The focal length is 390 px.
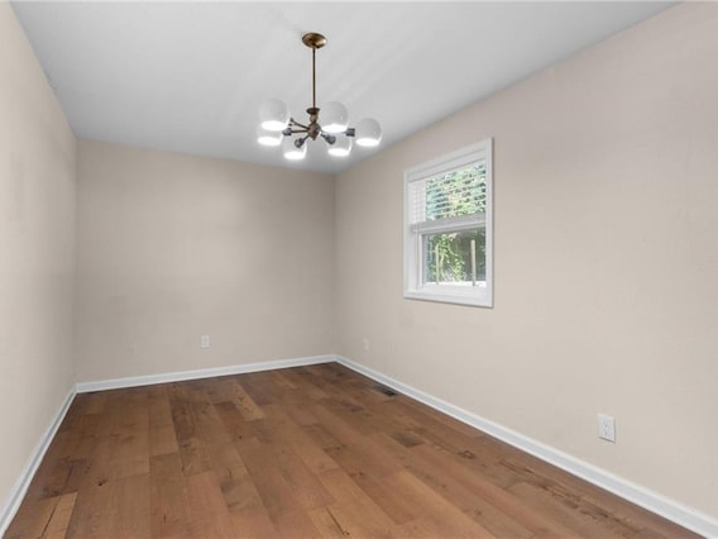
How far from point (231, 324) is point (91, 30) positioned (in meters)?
3.01

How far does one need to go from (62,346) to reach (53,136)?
162 centimetres

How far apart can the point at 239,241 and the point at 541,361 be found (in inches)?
129

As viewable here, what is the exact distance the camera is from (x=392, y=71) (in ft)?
8.14

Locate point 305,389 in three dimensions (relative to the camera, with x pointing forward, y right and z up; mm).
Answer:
(3799, -527, -1164)

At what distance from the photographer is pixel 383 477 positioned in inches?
86.7

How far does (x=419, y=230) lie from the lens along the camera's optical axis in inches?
143

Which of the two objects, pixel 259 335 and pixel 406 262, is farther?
pixel 259 335

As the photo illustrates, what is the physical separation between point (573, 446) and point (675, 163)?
1580 millimetres

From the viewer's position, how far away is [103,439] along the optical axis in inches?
103

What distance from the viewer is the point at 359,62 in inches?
93.3

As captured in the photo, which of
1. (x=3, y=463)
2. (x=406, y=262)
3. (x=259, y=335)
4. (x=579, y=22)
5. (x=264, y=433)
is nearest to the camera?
(x=3, y=463)

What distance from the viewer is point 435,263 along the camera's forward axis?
11.9 feet

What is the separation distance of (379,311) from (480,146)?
6.35 ft

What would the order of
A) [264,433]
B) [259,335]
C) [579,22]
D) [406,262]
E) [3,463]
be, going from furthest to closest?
[259,335] → [406,262] → [264,433] → [579,22] → [3,463]

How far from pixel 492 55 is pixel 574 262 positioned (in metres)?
1.29

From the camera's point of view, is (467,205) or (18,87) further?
(467,205)

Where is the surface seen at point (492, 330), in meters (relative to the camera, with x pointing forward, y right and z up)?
(2.83, 0.94, -0.44)

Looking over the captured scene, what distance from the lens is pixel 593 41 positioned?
2.19 metres

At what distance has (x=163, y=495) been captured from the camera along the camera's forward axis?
1.99 metres

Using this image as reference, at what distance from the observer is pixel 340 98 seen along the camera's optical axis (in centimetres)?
283

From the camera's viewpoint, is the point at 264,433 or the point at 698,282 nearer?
the point at 698,282

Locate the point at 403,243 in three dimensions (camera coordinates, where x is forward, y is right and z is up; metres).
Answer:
(3.75, 0.42, 0.25)
